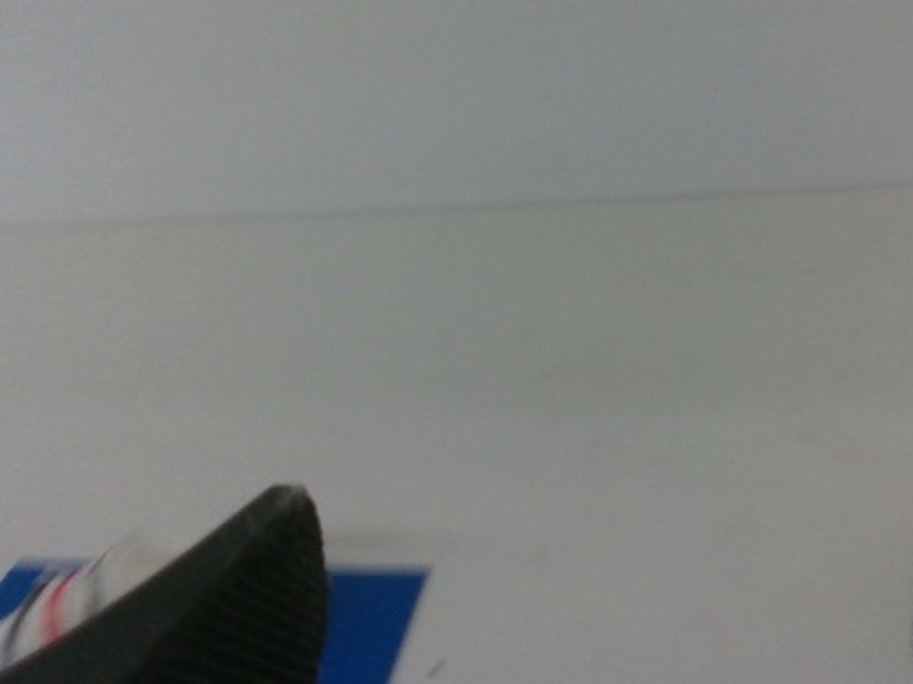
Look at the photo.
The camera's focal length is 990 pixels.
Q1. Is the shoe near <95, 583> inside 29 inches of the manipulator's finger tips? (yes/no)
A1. Yes.

